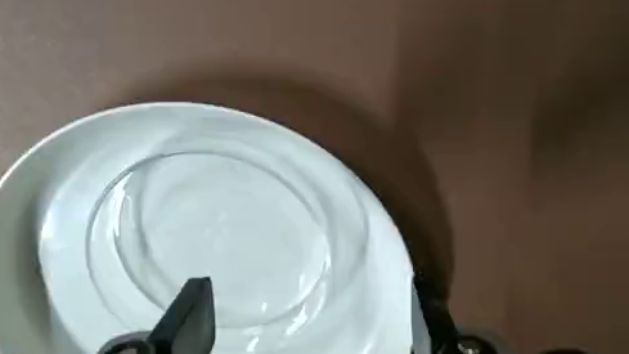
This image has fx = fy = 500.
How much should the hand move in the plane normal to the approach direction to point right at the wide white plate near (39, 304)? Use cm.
13.1 cm left; 3.8 cm down

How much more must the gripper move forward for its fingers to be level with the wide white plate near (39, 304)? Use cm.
6.6 cm

